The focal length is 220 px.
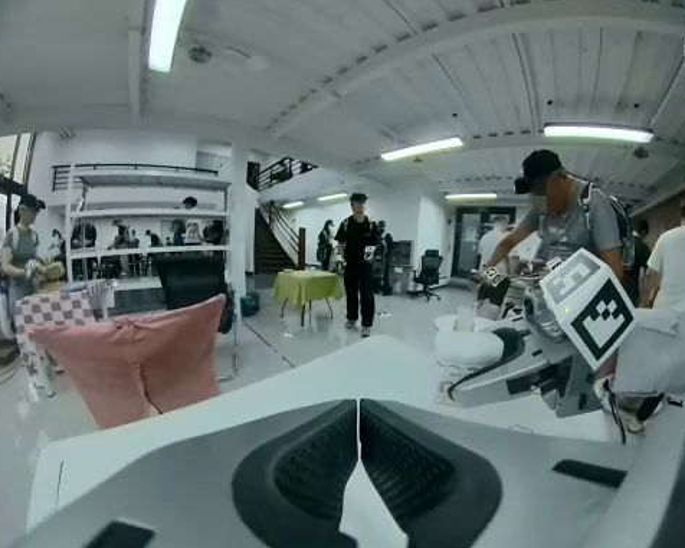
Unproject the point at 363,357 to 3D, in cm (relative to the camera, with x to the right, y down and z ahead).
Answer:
(5.2, 21.3, 52.9)

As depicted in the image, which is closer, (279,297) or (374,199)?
(279,297)

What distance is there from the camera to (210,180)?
2616 mm

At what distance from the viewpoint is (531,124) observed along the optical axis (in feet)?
7.05

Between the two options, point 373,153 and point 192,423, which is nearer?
point 192,423

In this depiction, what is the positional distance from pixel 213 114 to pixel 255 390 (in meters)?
3.98

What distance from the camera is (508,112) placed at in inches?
82.95

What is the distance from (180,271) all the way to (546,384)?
188.8cm

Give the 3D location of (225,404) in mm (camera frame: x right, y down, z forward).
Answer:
(-212, 227, 325)

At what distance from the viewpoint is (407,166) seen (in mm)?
4517

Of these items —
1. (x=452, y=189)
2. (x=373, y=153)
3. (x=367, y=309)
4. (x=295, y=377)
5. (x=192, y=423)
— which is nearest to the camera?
(x=192, y=423)

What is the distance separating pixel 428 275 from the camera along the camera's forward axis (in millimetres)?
5228

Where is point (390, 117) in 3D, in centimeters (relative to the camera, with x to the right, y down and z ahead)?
(67.9, -235.3, 286.4)

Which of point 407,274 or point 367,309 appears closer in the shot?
point 367,309

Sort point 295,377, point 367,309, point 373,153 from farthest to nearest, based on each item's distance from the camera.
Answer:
point 373,153, point 367,309, point 295,377

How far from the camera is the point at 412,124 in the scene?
2.98 meters

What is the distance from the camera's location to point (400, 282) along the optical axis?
545.5cm

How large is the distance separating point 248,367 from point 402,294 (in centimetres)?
421.4

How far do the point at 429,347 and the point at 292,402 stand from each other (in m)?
2.53

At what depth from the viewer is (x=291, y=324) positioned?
10.056 feet

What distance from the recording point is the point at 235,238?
3276 mm

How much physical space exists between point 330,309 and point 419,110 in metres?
3.35

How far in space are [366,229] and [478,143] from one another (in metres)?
2.52
